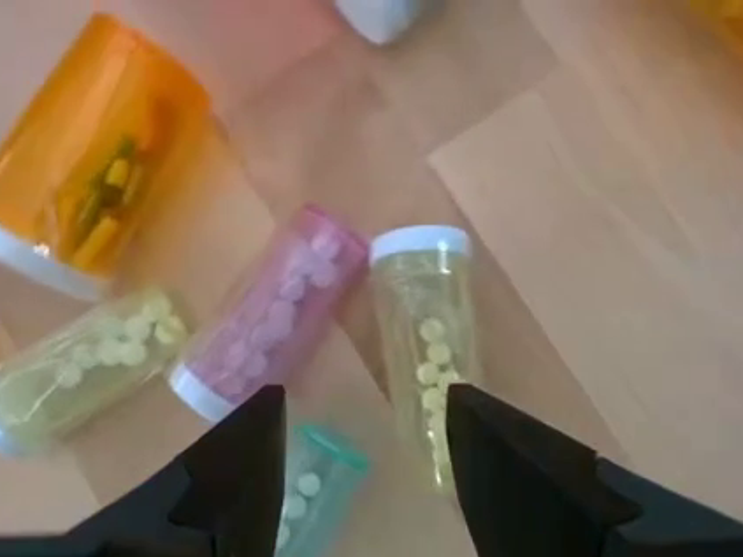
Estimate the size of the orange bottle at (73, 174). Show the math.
Physical size ≈ 7.0 cm
Edges: (10, 265), (160, 51)
Size in the image = √((160 - 10)² + (265 - 51)²) = 261 px
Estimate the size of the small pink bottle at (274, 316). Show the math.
Physical size ≈ 6.5 cm
Edges: (198, 413), (347, 226)
Size in the image = √((347 - 198)² + (413 - 226)²) = 239 px
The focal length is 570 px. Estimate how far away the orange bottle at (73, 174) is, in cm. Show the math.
Depth = focal length · physical size / size in the image = 570 · 7.0 / 261 = 15.3 cm
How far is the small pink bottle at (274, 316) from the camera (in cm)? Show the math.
Depth = focal length · physical size / size in the image = 570 · 6.5 / 239 = 15.5 cm
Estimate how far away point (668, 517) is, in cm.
6.0
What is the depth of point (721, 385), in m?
0.154
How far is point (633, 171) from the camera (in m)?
0.160
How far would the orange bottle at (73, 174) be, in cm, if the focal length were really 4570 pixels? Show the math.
Depth = focal length · physical size / size in the image = 4570 · 7.0 / 261 = 122.6 cm
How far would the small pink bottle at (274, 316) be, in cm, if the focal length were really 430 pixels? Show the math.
Depth = focal length · physical size / size in the image = 430 · 6.5 / 239 = 11.7 cm
